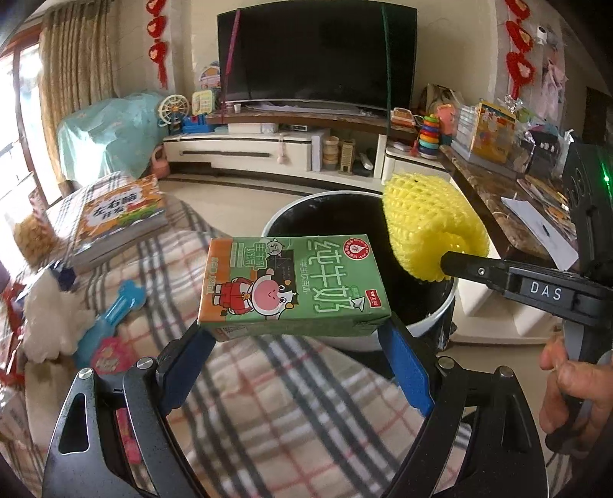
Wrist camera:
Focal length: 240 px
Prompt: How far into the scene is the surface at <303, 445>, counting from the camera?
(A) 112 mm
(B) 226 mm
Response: (A)

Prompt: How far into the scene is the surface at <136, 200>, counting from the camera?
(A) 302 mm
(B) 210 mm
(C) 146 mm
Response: (A)

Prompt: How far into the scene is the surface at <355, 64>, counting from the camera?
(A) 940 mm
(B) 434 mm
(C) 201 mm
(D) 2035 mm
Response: (A)

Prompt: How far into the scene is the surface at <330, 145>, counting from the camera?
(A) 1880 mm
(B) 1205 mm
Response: (B)

